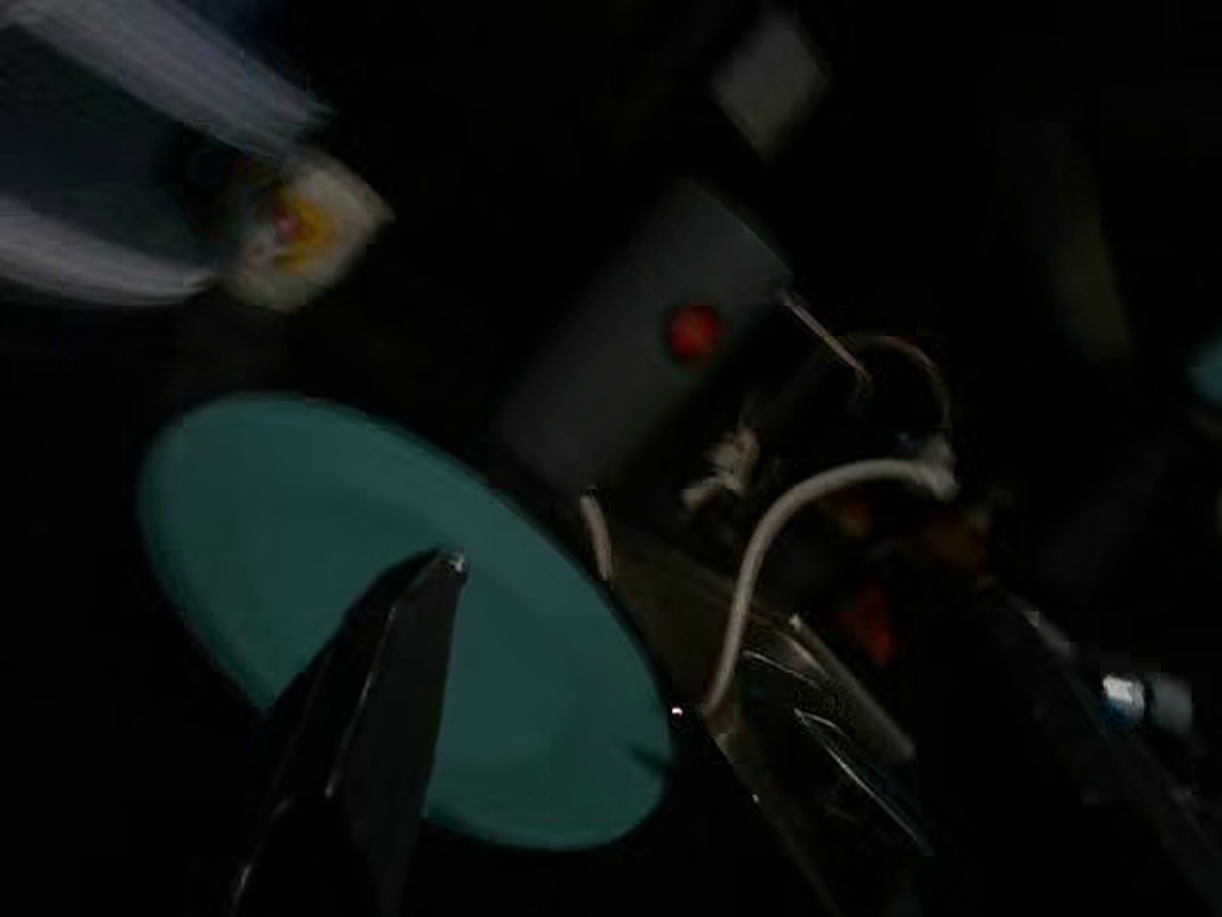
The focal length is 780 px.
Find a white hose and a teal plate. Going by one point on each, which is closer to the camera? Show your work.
White hose: pixel (930, 476), depth ≈ 77.3 cm
Teal plate: pixel (277, 501), depth ≈ 28.6 cm
Depths: 28.6 < 77.3
Closer to the camera: teal plate
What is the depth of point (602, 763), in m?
0.291
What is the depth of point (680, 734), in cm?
40.3
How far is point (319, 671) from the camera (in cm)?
7.7
